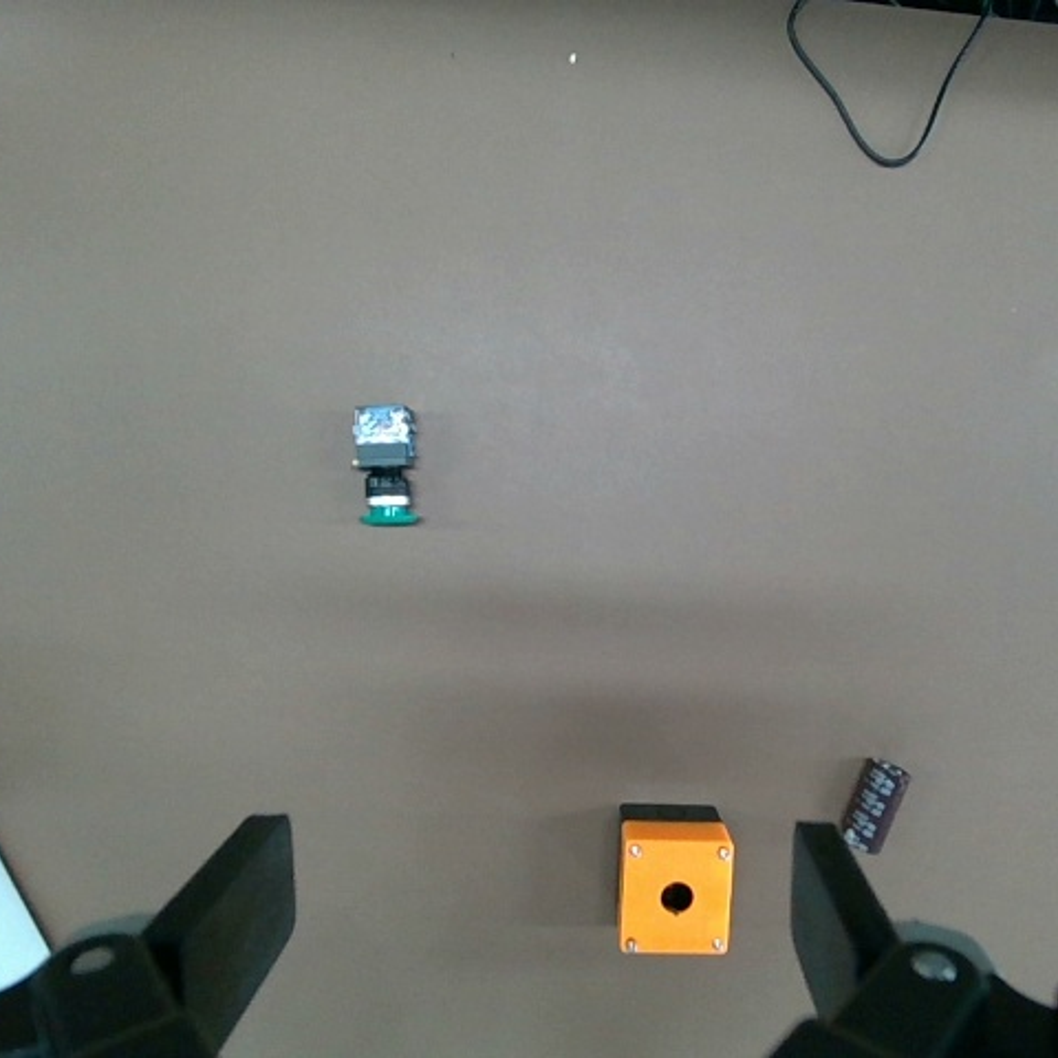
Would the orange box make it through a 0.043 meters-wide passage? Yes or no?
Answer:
No
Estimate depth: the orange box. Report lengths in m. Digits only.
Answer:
0.561
